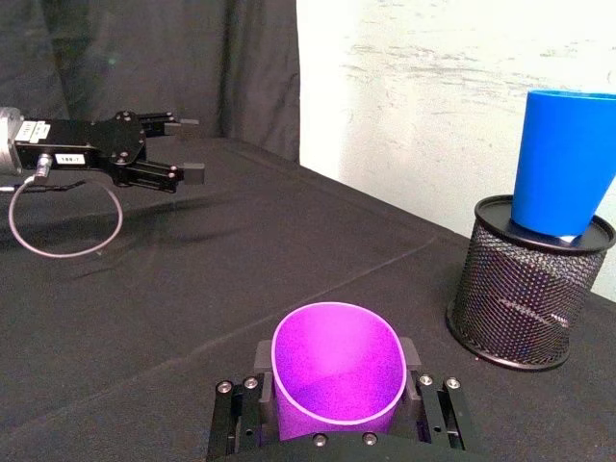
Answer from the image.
[INFO] foreground pick, the purple cup at (338, 410) vs the blue cup at (564, 159): The purple cup
[INFO] pixel (42, 438) z distance from camera: 0.206 m
[INFO] the blue cup at (564, 159) ↔ the purple cup at (338, 410) distance: 0.185 m
[INFO] farther item, pixel (544, 356) vs pixel (595, 116): Pixel (544, 356)
[INFO] pixel (45, 282) vs pixel (233, 374) nearer: Pixel (233, 374)
[INFO] pixel (36, 127) depth: 0.323 m
[INFO] pixel (318, 74) depth estimate: 1.027 m
